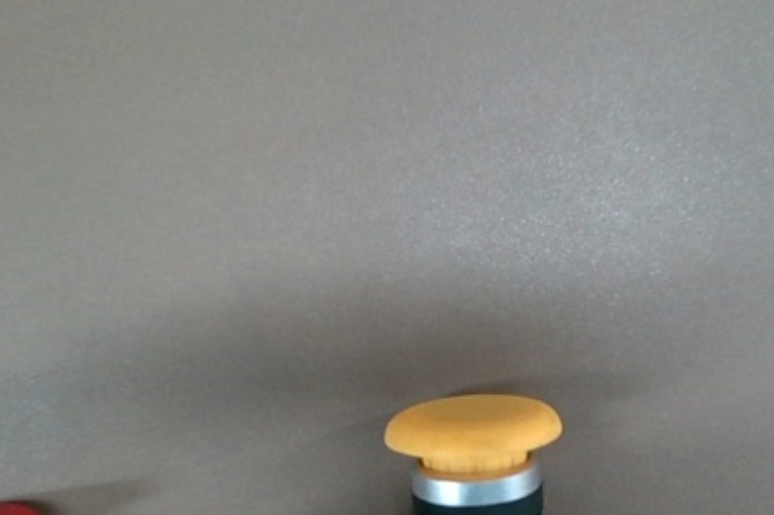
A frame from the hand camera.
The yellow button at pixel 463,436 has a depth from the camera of 16.6 cm.
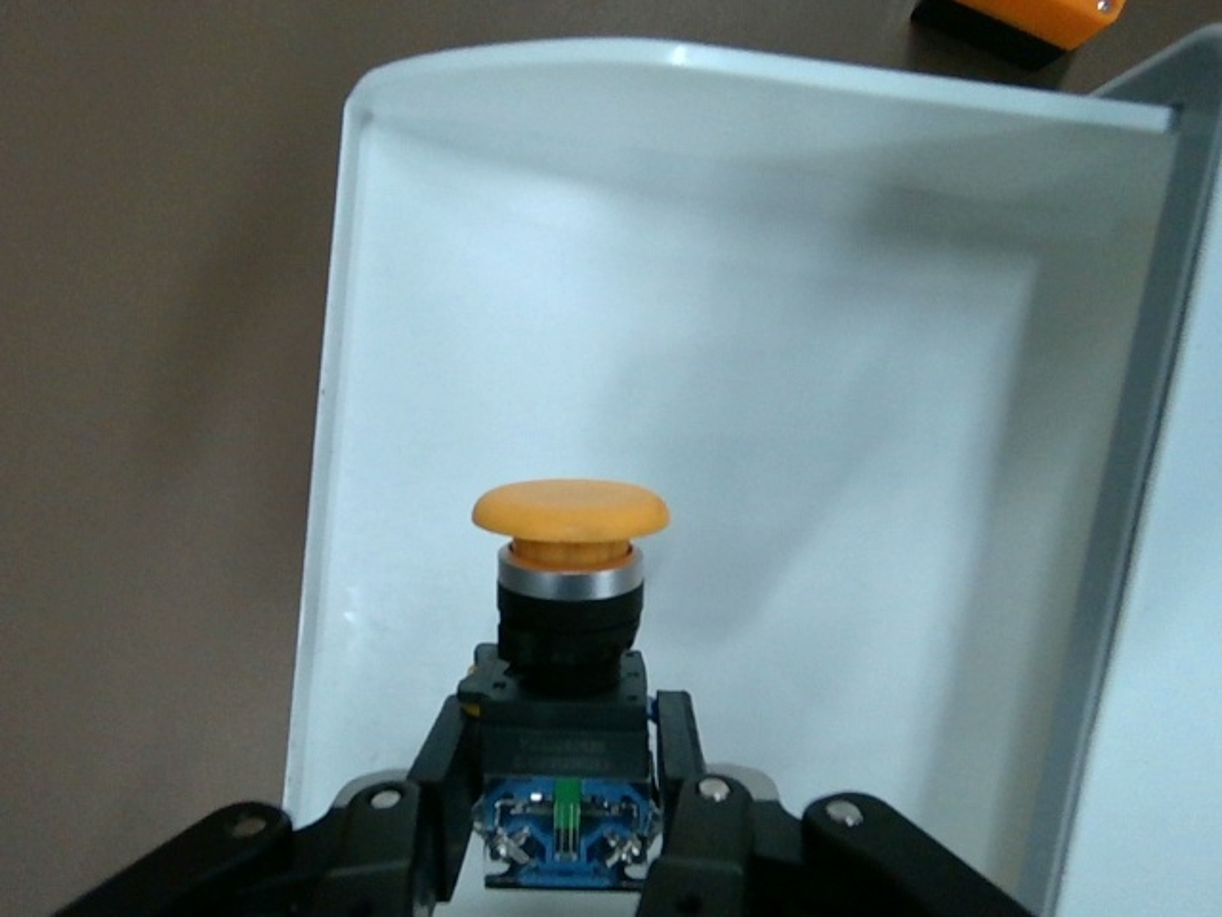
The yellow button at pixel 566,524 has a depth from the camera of 14.3 cm.
